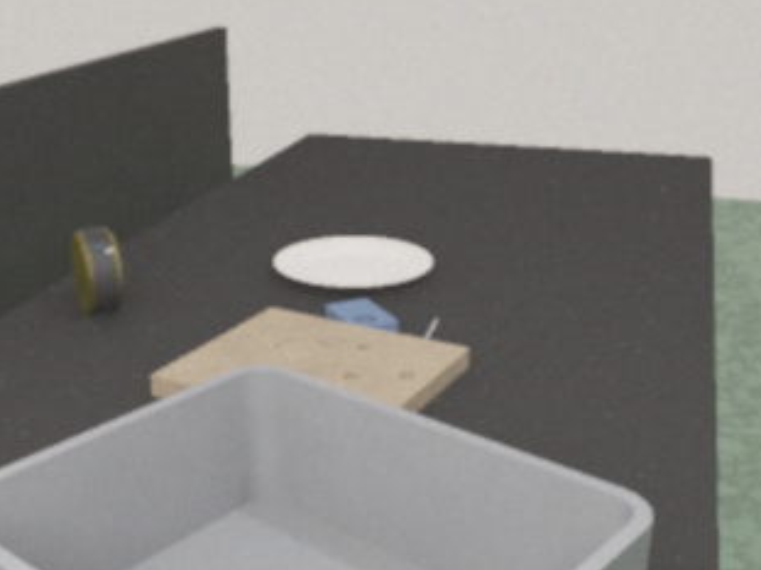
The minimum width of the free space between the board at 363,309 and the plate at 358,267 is 32 mm.
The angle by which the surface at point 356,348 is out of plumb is 89°.
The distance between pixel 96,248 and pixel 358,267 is 306 mm.
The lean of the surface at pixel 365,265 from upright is 89°.
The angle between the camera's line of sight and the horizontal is 19°.
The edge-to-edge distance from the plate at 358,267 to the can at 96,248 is 180 mm.
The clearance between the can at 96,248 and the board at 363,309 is 200 mm.
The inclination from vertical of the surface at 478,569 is 0°.
